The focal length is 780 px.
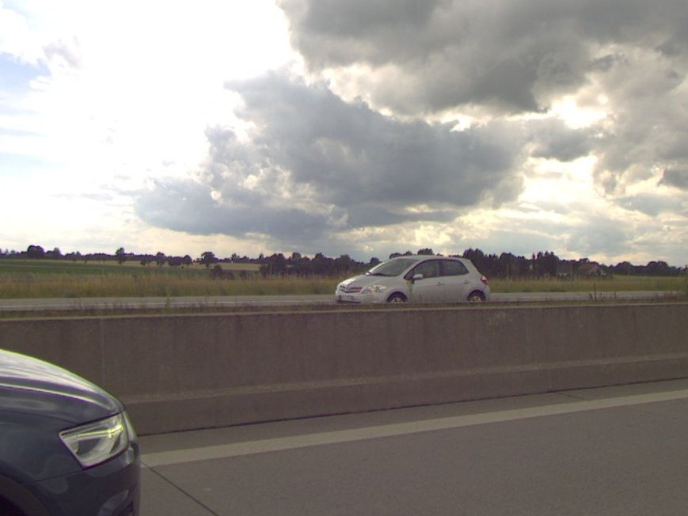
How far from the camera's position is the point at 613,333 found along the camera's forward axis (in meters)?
9.61

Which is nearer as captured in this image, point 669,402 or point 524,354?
point 669,402

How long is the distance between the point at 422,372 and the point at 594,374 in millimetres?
2596

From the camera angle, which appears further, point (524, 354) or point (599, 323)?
point (599, 323)

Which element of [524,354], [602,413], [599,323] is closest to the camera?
[602,413]

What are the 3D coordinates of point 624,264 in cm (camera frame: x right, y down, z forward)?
(1687, 35, 4767)

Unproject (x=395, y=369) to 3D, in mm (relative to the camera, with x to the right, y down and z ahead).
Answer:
(546, 1047, 7664)

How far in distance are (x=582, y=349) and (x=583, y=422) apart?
2401 millimetres

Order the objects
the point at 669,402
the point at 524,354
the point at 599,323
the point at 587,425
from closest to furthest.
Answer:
the point at 587,425 < the point at 669,402 < the point at 524,354 < the point at 599,323

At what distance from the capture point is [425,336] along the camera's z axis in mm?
7974

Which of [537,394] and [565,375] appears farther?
[565,375]

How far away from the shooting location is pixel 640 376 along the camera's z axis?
9563 millimetres

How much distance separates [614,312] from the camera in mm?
9754

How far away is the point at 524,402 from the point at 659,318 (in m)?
3.40

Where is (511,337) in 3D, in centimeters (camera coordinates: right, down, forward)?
(186, 83, 865)

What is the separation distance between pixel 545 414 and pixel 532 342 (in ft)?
5.38

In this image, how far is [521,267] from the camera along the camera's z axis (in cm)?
2158

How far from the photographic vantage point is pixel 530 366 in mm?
8703

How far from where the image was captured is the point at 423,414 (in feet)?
23.2

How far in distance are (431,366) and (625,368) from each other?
9.96ft

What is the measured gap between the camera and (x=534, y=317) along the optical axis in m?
8.88

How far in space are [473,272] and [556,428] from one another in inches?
548

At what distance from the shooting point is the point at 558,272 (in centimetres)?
4326
